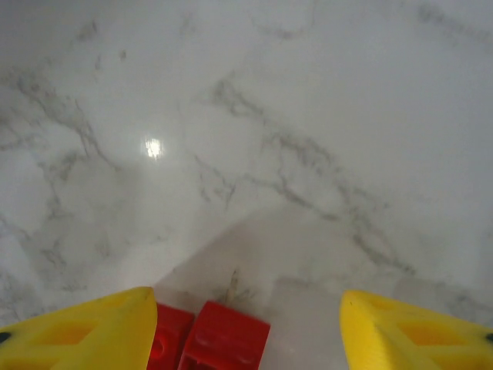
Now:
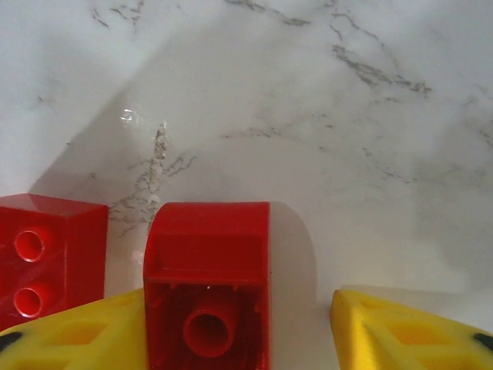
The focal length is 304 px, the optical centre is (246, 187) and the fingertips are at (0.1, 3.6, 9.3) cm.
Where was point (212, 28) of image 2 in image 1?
[276, 213]
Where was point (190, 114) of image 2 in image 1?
[257, 263]
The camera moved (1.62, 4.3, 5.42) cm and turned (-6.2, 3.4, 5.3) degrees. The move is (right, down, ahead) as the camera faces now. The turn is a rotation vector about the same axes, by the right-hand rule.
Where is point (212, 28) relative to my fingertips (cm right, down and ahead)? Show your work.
In image 1: (276, 213)
Lens distortion: small
Without the rotation = (276, 213) rotated by (6.2, -3.4, -5.3) degrees = (259, 178)
Parallax in y = 178 - 28 = 150 px
Pixels from centre = 178 - 187 = -9 px
Depth = (focal length * move down - pixels from centre * move ahead) / parallax = (304 * 4.3 - (-9) * 5.42) / 150 = (1307.2 - (-48.78)) / 150 = 1355.98 / 150 = 9.0 cm
Right of the camera = (x - centre x) * depth / focal length = (212 - 246) * 9.0 / 304 = -1.0 cm
Down from the camera = (y - centre y) * depth / focal length = (28 - 187) * 9.0 / 304 = -4.7 cm
From the fingertips = (right, down, depth) - fingertips = (-1.0, -4.7, 9.0) - (0.1, 3.6, 9.3) = (-1.1, -8.3, -0.3) cm
If I closed now, would that point be between the fingertips? no
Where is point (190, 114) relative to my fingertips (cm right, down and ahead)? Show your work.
In image 1: (257, 263)
Lens distortion: small
Without the rotation = (257, 263) rotated by (6.2, -3.4, -5.3) degrees = (244, 228)
Parallax in y = 228 - 114 = 114 px
Pixels from centre = 228 - 187 = 41 px
Depth = (focal length * move down - pixels from centre * move ahead) / parallax = (304 * 4.3 - 41 * 5.42) / 114 = (1307.2 - 222.22) / 114 = 1084.98 / 114 = 9.5 cm
Right of the camera = (x - centre x) * depth / focal length = (190 - 246) * 9.5 / 304 = -1.8 cm
Down from the camera = (y - centre y) * depth / focal length = (114 - 187) * 9.5 / 304 = -2.3 cm
From the fingertips = (right, down, depth) - fingertips = (-1.8, -2.3, 9.5) - (0.1, 3.6, 9.3) = (-1.9, -5.9, 0.2) cm
If I closed now, would that point be between the fingertips? no
